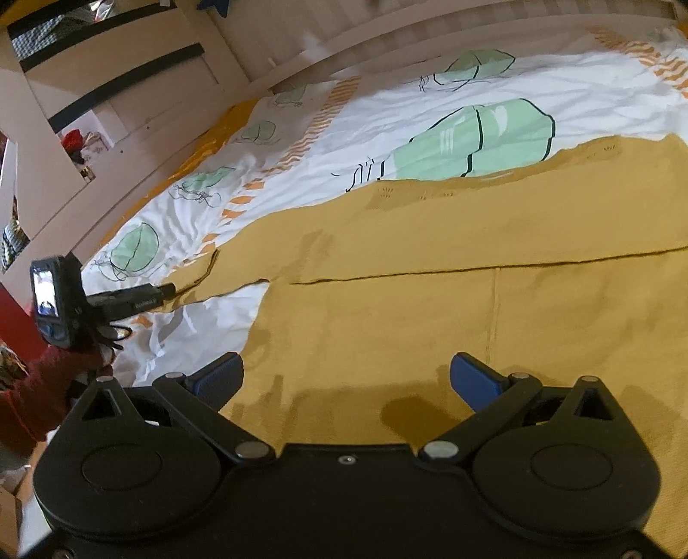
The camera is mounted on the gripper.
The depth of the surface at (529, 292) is 0.17 m.
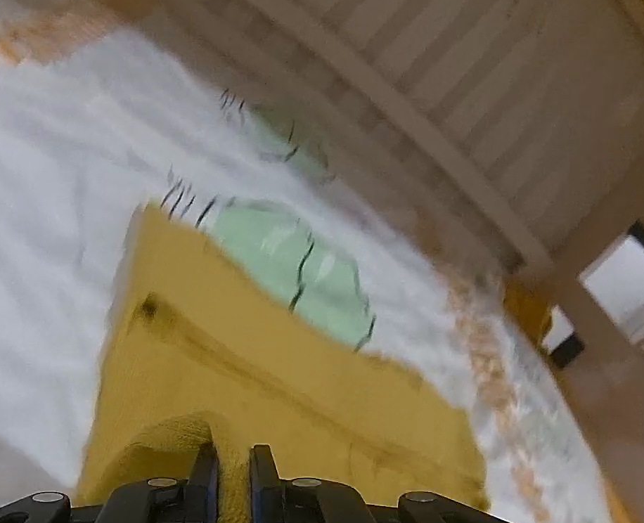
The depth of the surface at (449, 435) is 0.51 m.
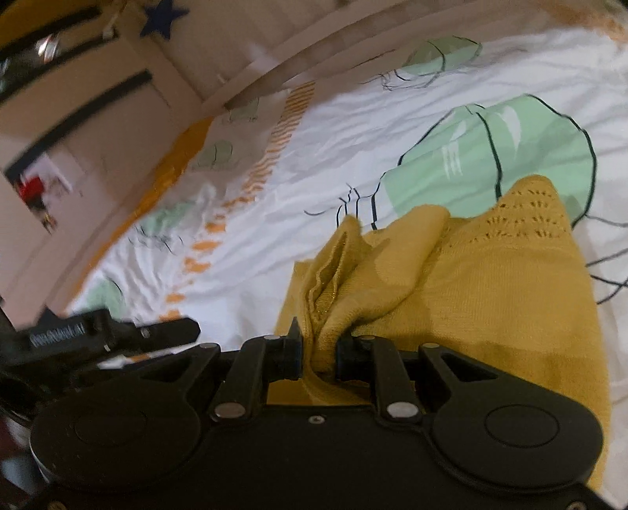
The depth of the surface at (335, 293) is 0.14 m.
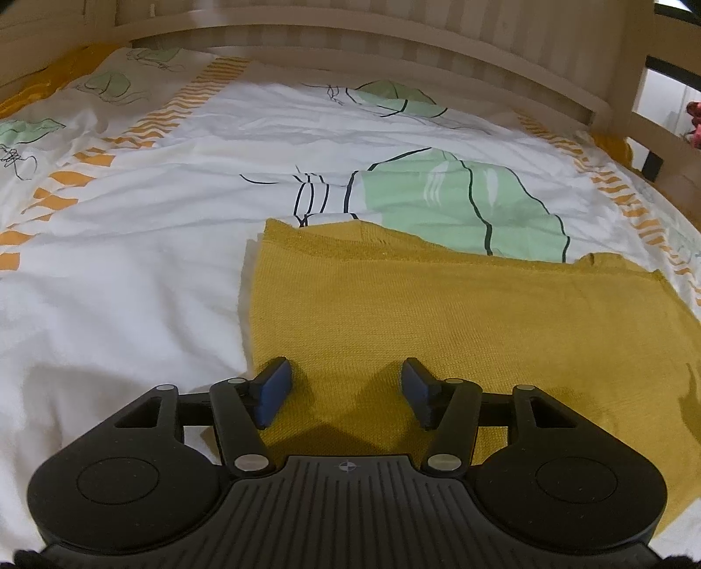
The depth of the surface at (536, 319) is 0.18 m.
